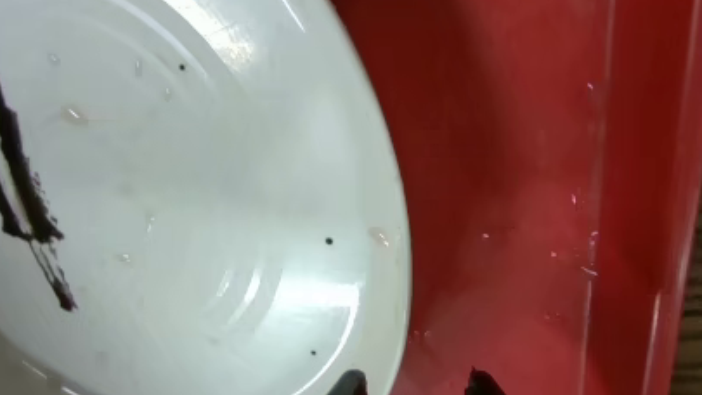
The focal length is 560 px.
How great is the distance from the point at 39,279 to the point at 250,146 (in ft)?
0.29

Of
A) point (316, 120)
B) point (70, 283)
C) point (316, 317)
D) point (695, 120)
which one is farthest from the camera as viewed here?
point (70, 283)

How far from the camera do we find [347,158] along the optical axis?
118 mm

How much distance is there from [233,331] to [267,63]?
0.238 feet

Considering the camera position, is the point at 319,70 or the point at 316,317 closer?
the point at 319,70

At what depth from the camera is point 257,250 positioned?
13.7 centimetres

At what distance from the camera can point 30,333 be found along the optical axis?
0.604 feet

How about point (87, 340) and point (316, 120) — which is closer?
point (316, 120)

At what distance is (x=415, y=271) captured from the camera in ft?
0.43

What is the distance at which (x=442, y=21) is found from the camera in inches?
4.28

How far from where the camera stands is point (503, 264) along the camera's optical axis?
0.12m

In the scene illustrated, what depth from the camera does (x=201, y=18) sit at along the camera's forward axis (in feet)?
0.39

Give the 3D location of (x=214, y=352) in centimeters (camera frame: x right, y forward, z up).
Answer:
(-3.6, 15.7, -4.2)

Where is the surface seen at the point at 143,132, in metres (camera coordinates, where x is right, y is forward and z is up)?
(-0.047, 0.136, 0.015)

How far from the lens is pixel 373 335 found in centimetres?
13.2

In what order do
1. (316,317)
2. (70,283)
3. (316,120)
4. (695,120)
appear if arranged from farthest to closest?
(70,283) > (316,317) > (316,120) > (695,120)

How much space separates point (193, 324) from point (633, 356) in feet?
0.36

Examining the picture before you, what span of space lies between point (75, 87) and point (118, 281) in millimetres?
53

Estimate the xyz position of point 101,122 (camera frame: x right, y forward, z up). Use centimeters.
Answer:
(-5.8, 13.9, 1.8)

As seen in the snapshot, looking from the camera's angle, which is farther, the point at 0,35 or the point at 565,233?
the point at 0,35

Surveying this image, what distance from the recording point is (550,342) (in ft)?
0.42
